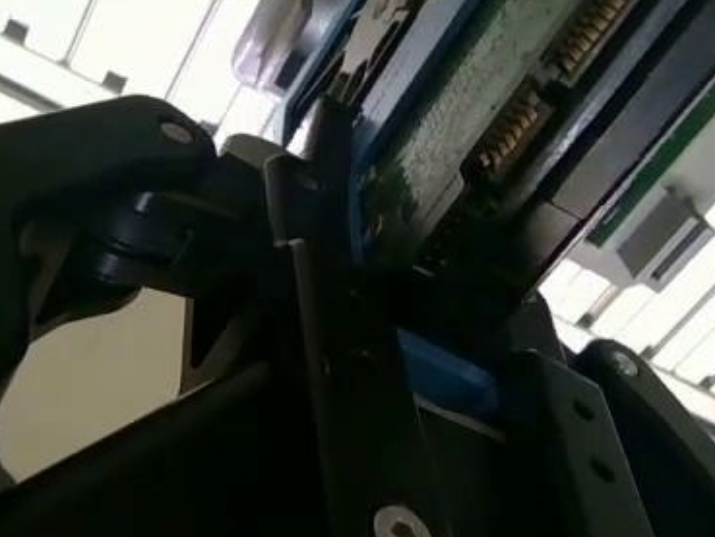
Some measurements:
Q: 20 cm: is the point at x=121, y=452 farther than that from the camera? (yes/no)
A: no
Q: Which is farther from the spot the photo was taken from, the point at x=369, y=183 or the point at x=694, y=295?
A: the point at x=694, y=295
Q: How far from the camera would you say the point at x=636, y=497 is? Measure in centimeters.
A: 8.8 cm
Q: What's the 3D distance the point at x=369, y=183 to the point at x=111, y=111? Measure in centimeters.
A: 4.5 cm
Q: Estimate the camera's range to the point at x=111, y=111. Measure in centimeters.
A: 10.7 cm
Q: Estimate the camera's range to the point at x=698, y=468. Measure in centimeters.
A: 10.2 cm
